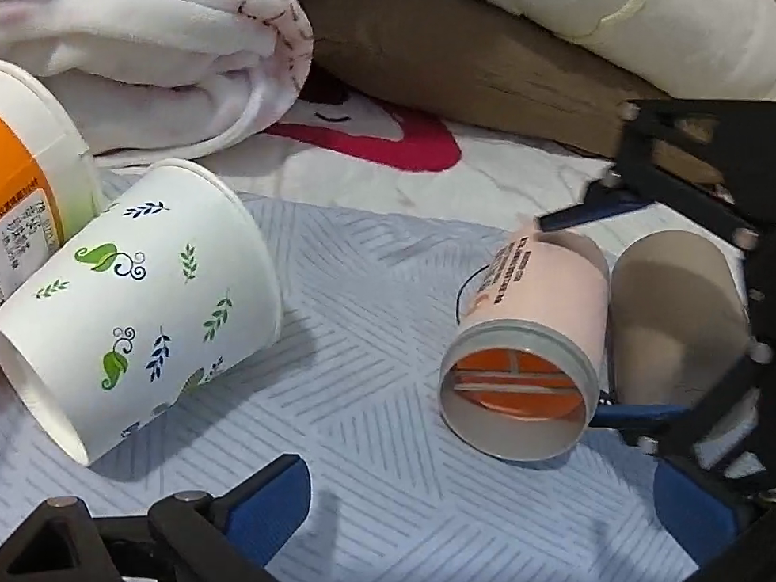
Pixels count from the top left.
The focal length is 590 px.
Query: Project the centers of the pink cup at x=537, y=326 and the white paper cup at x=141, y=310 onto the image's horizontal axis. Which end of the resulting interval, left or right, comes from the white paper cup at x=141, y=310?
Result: left
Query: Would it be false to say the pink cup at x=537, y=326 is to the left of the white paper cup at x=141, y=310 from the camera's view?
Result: yes
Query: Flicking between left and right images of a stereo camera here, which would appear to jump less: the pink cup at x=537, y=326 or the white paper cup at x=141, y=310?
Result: the pink cup
